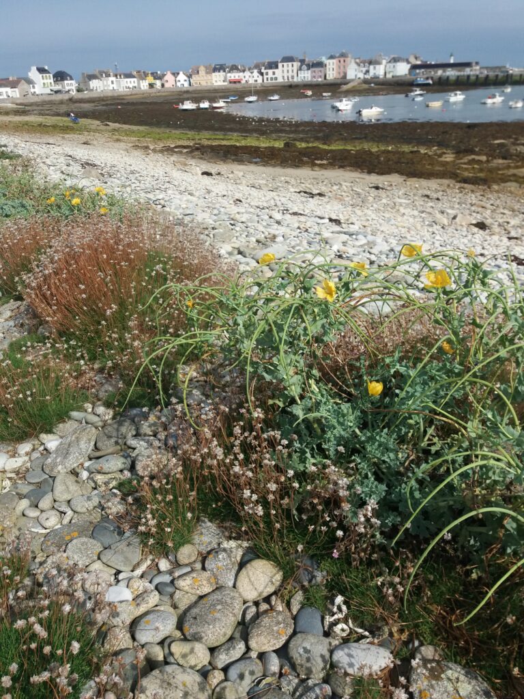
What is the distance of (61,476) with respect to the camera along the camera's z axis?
3.10m

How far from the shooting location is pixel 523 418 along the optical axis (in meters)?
2.69

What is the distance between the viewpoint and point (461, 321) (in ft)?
8.57

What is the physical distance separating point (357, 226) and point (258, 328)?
26.7 ft

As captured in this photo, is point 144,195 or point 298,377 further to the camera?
point 144,195

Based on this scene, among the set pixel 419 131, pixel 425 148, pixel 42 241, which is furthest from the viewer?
pixel 419 131

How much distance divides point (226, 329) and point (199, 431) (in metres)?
0.58

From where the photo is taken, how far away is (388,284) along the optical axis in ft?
8.77

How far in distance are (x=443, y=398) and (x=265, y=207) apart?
30.9 ft

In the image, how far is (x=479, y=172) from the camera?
19812mm

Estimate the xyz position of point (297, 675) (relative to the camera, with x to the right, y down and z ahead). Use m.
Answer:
(0.14, 1.29, 2.04)

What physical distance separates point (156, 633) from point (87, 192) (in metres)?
7.40

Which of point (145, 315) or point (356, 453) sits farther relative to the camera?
point (145, 315)

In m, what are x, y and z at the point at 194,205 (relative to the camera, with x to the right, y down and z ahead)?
(-1.29, -2.75, 9.91)

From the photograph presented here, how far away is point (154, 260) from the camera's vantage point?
197 inches

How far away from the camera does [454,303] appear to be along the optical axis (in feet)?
9.12

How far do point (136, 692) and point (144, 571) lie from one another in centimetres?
67

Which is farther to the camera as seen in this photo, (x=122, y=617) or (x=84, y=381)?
(x=84, y=381)

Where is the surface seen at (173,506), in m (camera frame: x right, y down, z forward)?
(-0.44, 0.78, 2.55)

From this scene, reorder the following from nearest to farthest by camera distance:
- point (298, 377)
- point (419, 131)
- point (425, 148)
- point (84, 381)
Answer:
point (298, 377), point (84, 381), point (425, 148), point (419, 131)

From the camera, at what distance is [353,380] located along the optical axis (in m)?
2.90

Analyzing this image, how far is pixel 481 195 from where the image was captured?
645 inches

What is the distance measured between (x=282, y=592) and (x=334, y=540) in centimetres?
33
